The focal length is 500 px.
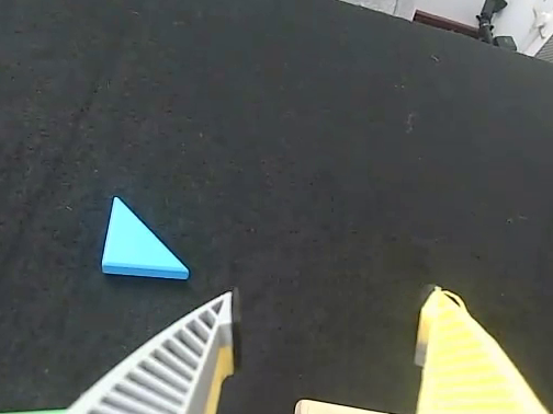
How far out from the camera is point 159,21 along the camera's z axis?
293 millimetres

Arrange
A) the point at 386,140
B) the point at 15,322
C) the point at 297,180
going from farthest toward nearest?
the point at 386,140, the point at 297,180, the point at 15,322

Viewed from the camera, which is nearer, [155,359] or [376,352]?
[155,359]

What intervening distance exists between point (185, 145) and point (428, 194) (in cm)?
12.8

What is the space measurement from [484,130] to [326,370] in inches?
7.29

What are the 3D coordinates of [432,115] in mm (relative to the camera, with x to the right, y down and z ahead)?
(93, -54, 301)

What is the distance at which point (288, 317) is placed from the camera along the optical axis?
20.7cm

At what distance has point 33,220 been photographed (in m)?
0.205

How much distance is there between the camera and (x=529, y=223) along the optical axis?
0.883ft

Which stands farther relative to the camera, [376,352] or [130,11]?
[130,11]

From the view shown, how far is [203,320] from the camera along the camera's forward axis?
0.109 meters

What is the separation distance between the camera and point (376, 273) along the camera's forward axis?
0.753 ft

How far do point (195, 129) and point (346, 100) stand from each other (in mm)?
92

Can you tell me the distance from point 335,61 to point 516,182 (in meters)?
0.126

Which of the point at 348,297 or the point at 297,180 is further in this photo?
the point at 297,180

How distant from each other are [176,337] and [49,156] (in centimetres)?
15.6

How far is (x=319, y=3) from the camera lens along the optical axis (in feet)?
1.108

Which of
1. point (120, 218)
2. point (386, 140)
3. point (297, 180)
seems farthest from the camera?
point (386, 140)

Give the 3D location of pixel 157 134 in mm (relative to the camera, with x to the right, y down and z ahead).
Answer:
(-59, -36, 246)

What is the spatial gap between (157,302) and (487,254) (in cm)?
16.2

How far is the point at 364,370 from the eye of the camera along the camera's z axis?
0.663 ft

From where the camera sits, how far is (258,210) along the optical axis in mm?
234

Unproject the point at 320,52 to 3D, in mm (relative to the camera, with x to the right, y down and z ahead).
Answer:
(27, -95, 310)
